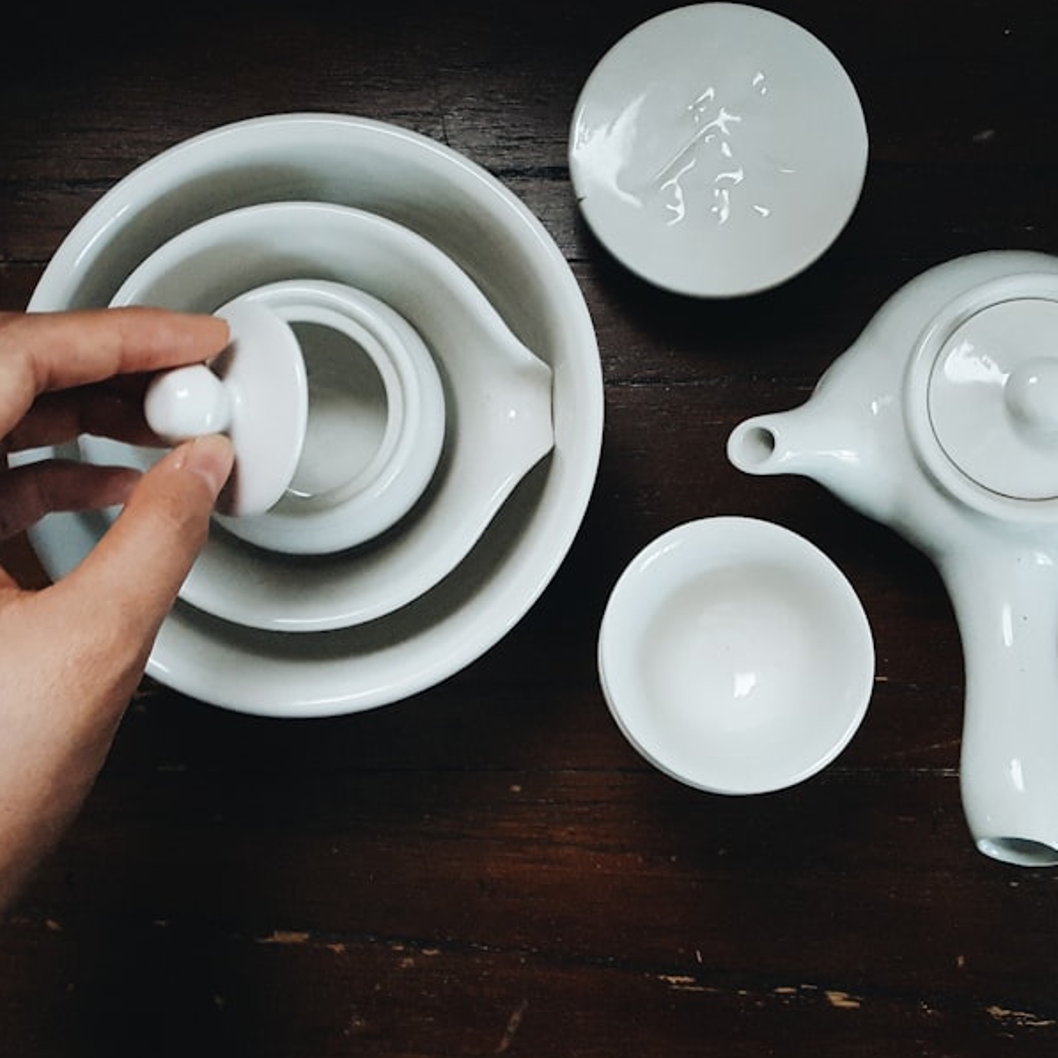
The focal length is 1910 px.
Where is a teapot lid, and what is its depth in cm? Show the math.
Pixel: (241, 404)
Edge pixels: (238, 298), (247, 514)
Span in the image = √((247 - 238)² + (514 - 298)²) = 216 px
Physical span ≈ 4.7 cm
Distance = focal length · physical span / span in the image = 1910 · 4.7 / 216 = 41.6 cm
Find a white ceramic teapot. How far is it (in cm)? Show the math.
Pixel: (998, 491)
Edge pixels: (977, 257), (1025, 863)
Span in the image = √((1025 - 977)² + (863 - 257)²) = 608 px
Physical span ≈ 14.1 cm
Distance = focal length · physical span / span in the image = 1910 · 14.1 / 608 = 44.3 cm
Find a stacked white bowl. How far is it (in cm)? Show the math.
Pixel: (482, 369)
Edge pixels: (312, 114), (408, 693)
Span in the image = √((408 - 312)² + (693 - 114)²) = 587 px
Physical span ≈ 14.3 cm
Distance = focal length · physical span / span in the image = 1910 · 14.3 / 587 = 46.5 cm
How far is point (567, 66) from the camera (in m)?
0.527
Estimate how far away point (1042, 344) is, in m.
0.441
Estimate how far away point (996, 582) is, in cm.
44.8
